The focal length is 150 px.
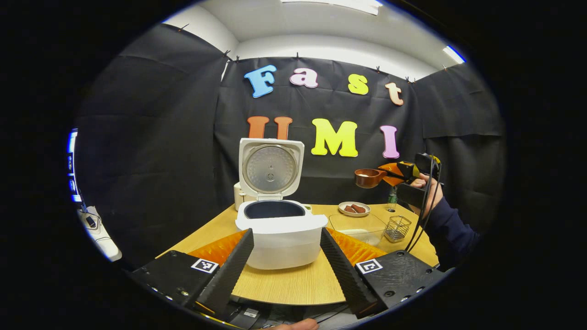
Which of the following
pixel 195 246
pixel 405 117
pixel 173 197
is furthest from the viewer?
pixel 405 117

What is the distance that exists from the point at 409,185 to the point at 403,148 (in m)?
0.887

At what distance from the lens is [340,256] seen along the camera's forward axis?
8.6 centimetres

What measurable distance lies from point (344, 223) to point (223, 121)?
1010 mm

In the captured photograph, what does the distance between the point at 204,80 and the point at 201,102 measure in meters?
0.193

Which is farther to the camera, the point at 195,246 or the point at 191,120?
the point at 191,120

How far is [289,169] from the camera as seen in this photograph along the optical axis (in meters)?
0.523

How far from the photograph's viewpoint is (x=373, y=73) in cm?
87.0

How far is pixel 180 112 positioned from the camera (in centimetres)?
60.1

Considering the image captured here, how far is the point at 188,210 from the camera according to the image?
2.280 ft

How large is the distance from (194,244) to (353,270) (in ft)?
1.551

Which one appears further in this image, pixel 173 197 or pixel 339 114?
pixel 339 114

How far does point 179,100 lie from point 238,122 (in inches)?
17.74

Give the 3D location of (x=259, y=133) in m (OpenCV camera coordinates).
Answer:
(-0.221, -0.263, 0.928)

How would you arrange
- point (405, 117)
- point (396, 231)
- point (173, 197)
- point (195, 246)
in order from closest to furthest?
point (195, 246)
point (396, 231)
point (173, 197)
point (405, 117)

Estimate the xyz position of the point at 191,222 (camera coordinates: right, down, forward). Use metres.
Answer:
(-0.643, 0.396, 0.704)

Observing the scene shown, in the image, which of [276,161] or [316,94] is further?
[316,94]

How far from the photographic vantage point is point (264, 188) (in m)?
0.512

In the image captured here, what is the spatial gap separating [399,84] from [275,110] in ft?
3.916

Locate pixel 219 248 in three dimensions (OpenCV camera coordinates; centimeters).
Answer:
(-6.0, 7.5, 9.2)

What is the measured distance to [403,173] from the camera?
0.404 m

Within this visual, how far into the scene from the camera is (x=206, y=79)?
691 mm

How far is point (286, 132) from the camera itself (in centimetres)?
93.4
